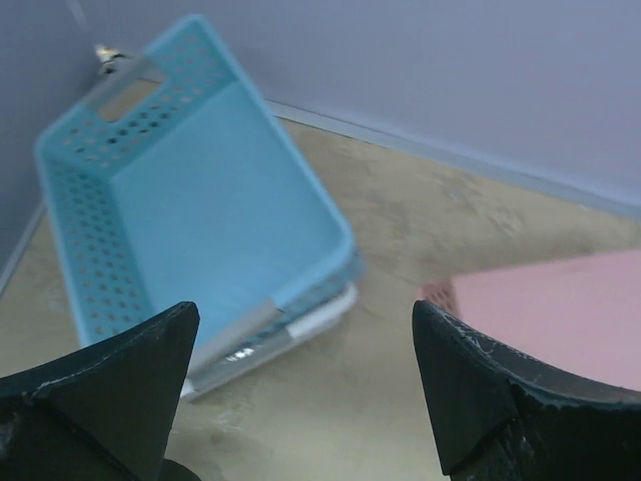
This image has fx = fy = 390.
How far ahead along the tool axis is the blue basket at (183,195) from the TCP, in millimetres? The blue basket at (183,195): 239 mm.
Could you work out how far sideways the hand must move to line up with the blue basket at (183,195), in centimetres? Close to 14.2 cm left.
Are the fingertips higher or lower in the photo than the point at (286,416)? The fingertips are higher in the photo.
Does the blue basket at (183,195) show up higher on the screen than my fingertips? Yes.
